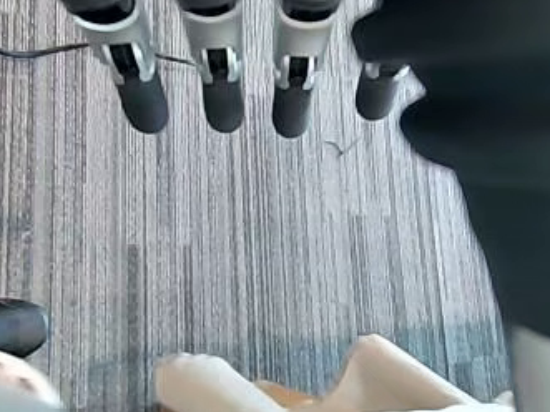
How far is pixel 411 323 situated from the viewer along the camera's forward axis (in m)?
0.803

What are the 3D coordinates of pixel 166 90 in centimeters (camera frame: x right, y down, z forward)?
(-14.8, -15.8, 67.4)

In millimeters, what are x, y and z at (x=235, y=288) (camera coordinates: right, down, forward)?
(-55, 111, 684)

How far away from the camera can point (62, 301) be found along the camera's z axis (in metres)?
0.585

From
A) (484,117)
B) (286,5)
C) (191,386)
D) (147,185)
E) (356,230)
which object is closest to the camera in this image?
(484,117)

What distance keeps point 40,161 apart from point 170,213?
16.8 centimetres

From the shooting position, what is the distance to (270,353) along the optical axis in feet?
2.276

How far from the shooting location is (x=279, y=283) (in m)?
0.715

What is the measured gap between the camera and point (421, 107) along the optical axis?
0.227 feet

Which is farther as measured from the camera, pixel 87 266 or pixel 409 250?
pixel 409 250

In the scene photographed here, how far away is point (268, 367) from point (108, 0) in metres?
0.635

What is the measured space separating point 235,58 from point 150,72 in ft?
0.094

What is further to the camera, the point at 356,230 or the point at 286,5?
the point at 356,230

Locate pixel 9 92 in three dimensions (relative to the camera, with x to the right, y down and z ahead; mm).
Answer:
(-316, -135, 582)

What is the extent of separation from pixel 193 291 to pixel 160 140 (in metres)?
0.205

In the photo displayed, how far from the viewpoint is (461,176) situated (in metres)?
0.068

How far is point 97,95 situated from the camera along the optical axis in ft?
2.065

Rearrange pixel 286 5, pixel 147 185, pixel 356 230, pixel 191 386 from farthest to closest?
pixel 356 230 → pixel 147 185 → pixel 191 386 → pixel 286 5

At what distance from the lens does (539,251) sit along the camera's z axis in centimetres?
6.4

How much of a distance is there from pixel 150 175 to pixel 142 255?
0.340ft

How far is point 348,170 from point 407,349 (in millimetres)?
292

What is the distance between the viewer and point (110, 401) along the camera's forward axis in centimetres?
59.7

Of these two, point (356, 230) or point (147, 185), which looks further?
point (356, 230)
